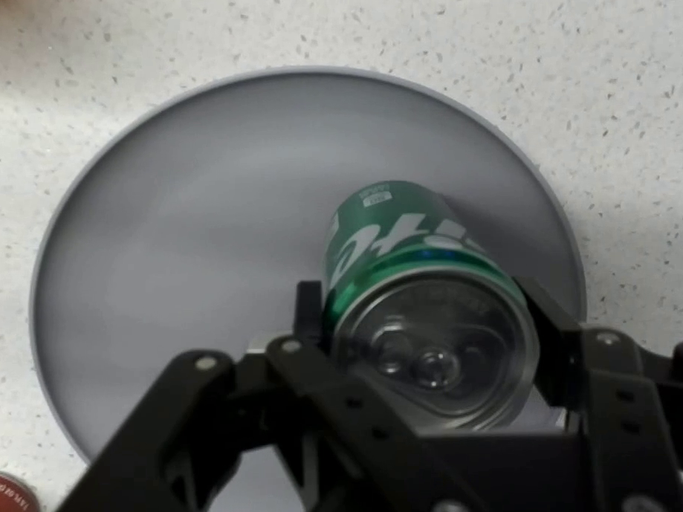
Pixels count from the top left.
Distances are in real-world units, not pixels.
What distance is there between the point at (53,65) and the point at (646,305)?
30.3 cm

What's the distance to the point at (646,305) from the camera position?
28.6 cm

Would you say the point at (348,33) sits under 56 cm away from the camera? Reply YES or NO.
YES

